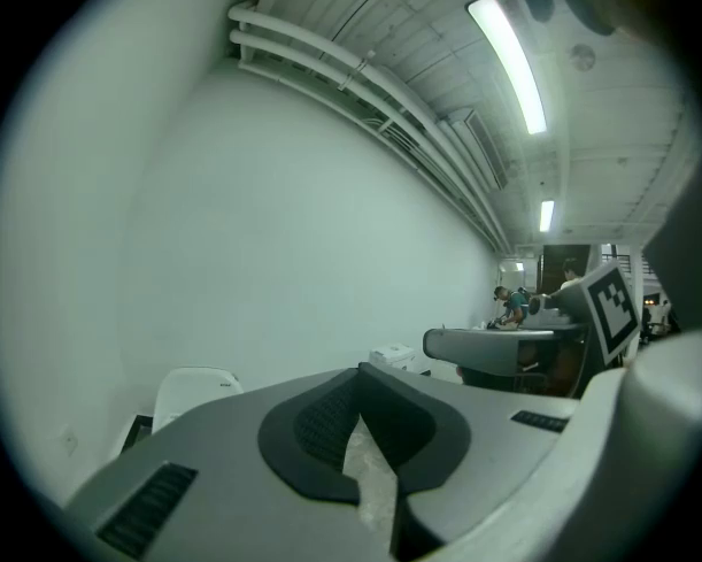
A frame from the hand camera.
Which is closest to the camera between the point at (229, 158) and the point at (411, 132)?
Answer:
The point at (229, 158) is closest.
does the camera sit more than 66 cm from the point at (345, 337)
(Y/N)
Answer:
Y
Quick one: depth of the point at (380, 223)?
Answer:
Looks like 132.1 cm.
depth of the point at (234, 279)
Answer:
It's about 80.1 cm away.
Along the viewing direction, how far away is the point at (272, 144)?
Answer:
Around 84.2 cm.
